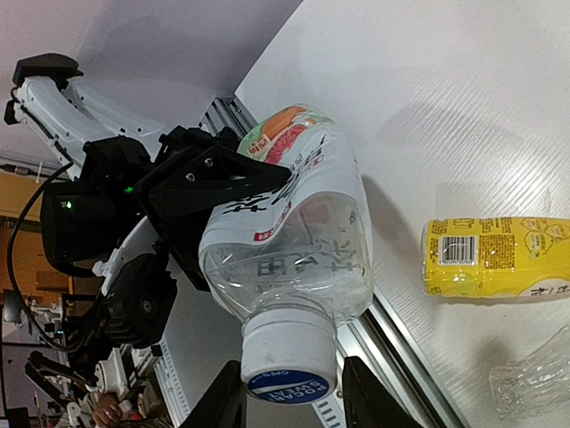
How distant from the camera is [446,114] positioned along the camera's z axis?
0.939 ft

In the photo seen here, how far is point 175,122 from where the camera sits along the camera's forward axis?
2.139 ft

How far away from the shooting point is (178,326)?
1.993 ft

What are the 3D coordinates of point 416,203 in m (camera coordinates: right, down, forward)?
(0.146, -0.011, 0.304)

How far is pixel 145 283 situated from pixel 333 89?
364 mm

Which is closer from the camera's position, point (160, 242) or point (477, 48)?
point (160, 242)

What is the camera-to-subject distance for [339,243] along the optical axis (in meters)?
0.13

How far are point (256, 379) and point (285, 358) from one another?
0.039 feet

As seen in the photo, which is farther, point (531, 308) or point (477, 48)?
point (477, 48)

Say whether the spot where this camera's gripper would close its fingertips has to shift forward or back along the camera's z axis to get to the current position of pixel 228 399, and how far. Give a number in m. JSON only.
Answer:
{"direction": "back", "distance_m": 0.022}

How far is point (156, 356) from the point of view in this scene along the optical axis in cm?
64.5

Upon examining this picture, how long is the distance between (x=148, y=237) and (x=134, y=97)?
1.620 feet

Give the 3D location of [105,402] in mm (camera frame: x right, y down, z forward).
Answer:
(-528, 572, 709)

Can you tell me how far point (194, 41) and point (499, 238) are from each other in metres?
0.59

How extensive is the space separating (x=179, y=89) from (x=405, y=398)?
0.66 metres

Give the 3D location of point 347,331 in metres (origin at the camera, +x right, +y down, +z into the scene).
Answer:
(0.082, 0.138, 0.339)

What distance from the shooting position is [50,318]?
2341 mm

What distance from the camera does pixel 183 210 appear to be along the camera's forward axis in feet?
0.60

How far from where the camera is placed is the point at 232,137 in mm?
541

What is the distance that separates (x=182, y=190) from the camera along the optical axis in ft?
0.59

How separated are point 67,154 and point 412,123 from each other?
394 mm

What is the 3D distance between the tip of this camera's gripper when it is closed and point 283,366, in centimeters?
1.8

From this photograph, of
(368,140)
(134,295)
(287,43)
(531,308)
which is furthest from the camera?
(287,43)

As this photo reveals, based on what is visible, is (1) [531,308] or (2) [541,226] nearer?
(2) [541,226]

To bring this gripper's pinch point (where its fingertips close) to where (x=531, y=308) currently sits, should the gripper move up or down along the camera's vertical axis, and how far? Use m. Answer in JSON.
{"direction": "down", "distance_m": 0.035}

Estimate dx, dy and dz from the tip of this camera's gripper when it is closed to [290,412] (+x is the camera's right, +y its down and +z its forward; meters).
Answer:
(0.015, 0.227, 0.276)

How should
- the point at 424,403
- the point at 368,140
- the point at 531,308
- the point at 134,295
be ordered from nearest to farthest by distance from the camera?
the point at 134,295
the point at 531,308
the point at 424,403
the point at 368,140
